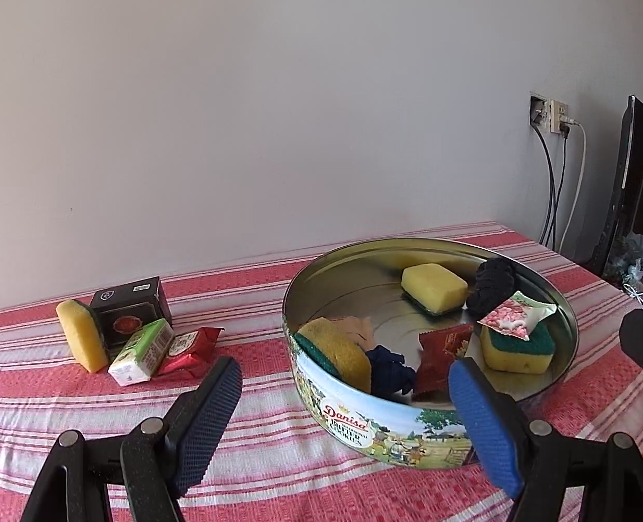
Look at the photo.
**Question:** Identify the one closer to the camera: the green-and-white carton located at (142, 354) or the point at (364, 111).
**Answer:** The green-and-white carton located at (142, 354) is closer to the camera.

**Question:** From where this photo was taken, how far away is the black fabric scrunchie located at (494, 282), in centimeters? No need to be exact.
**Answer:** The depth is 31 centimeters.

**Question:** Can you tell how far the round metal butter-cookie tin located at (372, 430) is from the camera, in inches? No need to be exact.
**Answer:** Depth: 7 inches.

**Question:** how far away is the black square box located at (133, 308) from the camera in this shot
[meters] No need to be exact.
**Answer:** Estimated at 0.30 meters.

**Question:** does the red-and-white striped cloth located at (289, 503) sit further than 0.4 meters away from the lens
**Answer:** No

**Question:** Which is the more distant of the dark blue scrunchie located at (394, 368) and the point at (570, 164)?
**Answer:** The point at (570, 164) is farther.

